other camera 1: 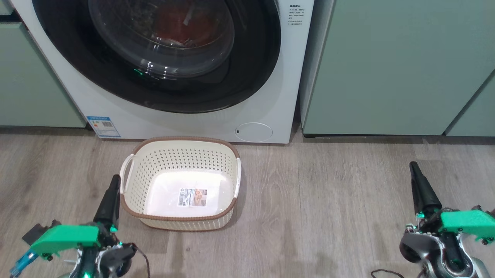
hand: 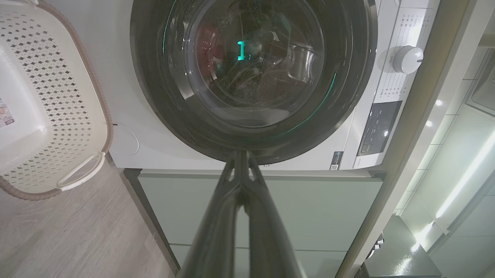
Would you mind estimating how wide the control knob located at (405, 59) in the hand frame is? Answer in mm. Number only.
56
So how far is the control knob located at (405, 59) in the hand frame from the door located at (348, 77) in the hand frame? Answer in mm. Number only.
124
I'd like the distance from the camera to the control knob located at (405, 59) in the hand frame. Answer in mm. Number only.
379
